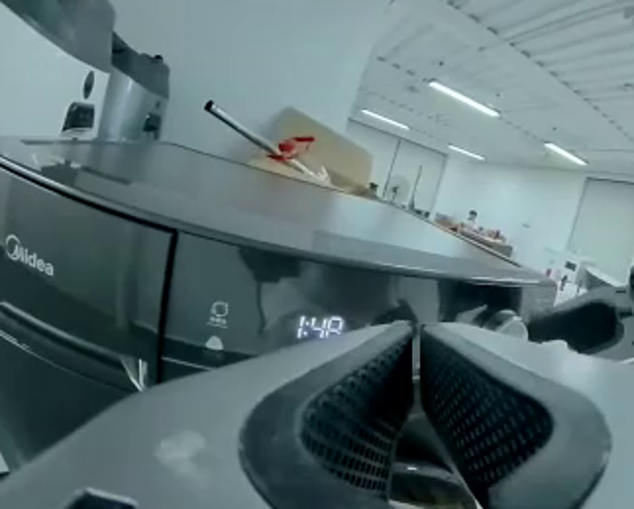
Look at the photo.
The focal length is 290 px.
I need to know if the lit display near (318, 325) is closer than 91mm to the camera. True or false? False
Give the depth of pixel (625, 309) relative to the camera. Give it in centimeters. 17.3cm or so.
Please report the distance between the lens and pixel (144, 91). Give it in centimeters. Its depth is about 92.5cm.
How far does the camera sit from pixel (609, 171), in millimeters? About 3429mm.
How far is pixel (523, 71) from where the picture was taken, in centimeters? Estimated at 209.2cm.
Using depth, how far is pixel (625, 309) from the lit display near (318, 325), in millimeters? The distance is about 259mm.
